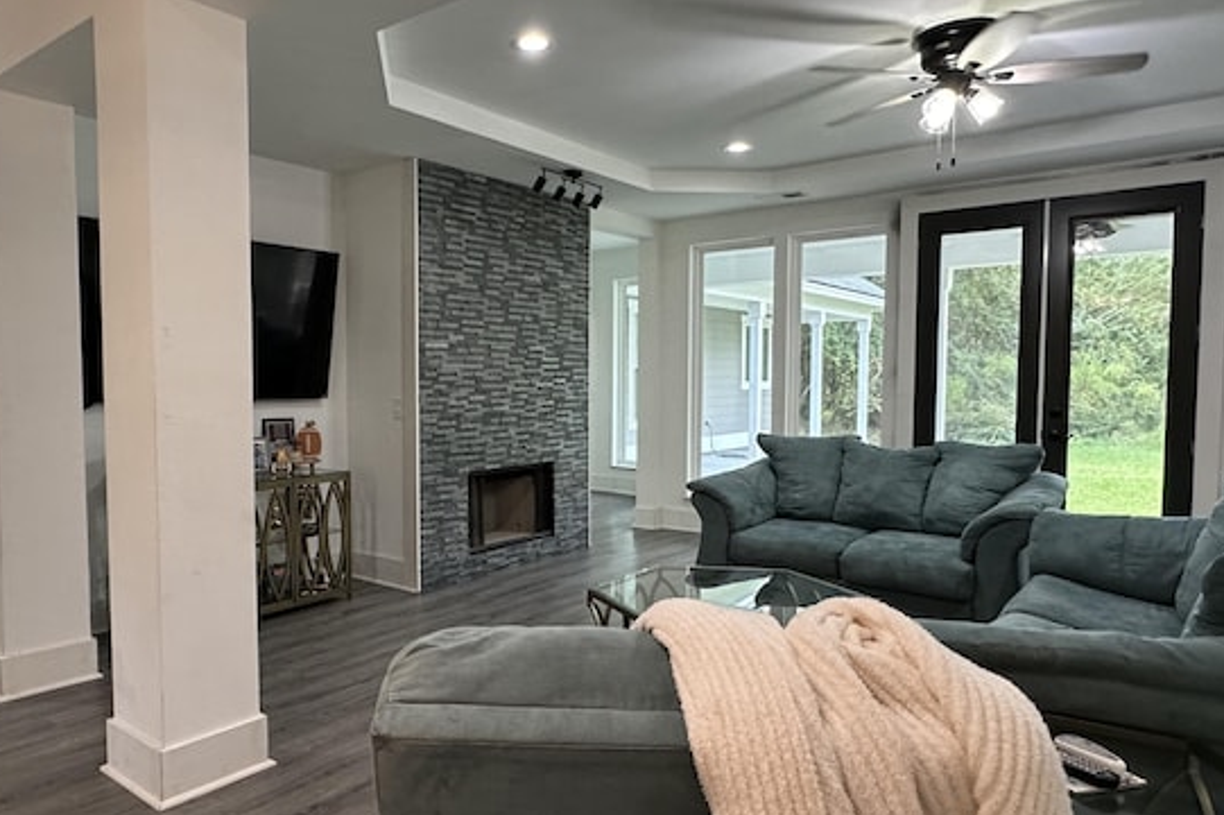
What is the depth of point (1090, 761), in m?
1.452
